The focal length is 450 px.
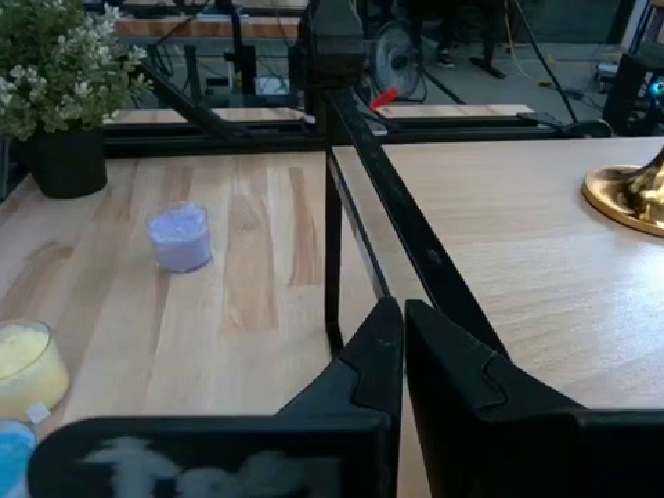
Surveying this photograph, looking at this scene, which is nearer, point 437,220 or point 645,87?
point 437,220

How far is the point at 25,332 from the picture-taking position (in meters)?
0.287

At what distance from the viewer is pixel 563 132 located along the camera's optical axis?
655mm

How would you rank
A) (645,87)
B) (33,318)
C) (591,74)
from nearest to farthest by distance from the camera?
1. (33,318)
2. (645,87)
3. (591,74)

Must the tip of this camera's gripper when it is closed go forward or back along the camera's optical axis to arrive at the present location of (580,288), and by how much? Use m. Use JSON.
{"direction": "forward", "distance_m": 0.053}

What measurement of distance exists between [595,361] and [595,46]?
549.7cm

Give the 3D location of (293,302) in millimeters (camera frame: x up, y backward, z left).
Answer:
(-43, -372, 30)

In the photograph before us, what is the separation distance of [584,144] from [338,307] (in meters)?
0.204

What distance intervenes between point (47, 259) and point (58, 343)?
11.3 cm

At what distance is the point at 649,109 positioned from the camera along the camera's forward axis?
2.964 m

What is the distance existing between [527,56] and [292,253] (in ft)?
15.905

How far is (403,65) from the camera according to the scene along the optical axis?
3.270 metres

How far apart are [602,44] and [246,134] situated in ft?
17.069

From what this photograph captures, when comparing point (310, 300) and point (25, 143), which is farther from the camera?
point (25, 143)

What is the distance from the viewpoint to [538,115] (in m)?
0.711

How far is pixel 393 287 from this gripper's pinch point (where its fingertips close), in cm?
5.5

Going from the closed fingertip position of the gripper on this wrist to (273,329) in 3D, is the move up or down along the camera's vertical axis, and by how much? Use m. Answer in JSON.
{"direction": "down", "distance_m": 0.043}

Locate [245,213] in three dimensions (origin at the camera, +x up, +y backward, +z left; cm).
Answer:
(3.7, -48.1, 8.9)

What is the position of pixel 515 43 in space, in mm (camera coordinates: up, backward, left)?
(2144, -4542, -1912)

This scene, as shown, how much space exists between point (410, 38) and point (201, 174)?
3117 mm

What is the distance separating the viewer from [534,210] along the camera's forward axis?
0.681ft

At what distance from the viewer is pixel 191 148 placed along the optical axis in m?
0.592

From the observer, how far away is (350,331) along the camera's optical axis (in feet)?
1.133

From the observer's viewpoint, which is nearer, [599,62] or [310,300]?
[310,300]

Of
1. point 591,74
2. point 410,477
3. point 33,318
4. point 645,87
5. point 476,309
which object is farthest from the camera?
point 591,74

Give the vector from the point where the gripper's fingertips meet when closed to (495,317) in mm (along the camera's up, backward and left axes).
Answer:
(-5, -40, -36)

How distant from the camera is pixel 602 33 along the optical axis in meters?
4.382
